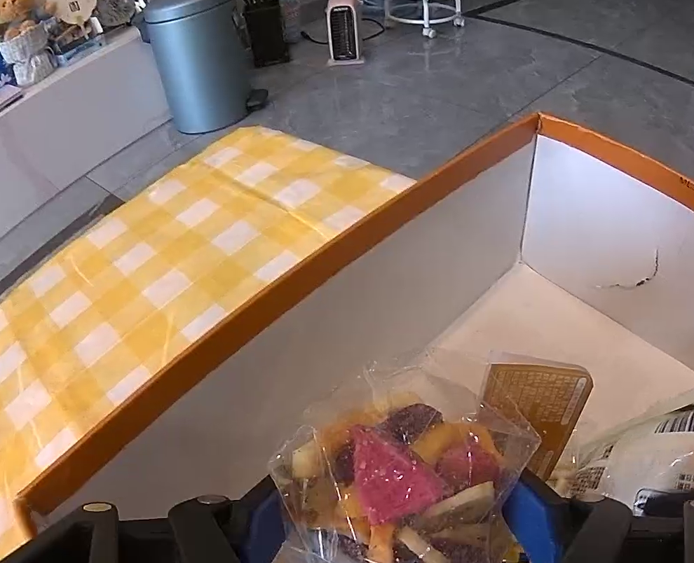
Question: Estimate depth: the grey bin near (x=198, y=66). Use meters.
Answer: 1.255 meters or so.

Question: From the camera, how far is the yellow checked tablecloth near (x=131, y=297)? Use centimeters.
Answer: The yellow checked tablecloth near (x=131, y=297) sits about 33.0 centimeters away.

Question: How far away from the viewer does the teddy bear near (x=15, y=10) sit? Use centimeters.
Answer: 107.6 centimeters from the camera.

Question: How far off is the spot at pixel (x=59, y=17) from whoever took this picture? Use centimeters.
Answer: About 117.2 centimeters.

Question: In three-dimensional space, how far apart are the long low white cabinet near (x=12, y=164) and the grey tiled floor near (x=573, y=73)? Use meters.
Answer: Approximately 1.664 meters.

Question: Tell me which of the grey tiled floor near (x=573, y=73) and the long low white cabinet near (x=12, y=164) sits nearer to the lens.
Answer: Should be the long low white cabinet.

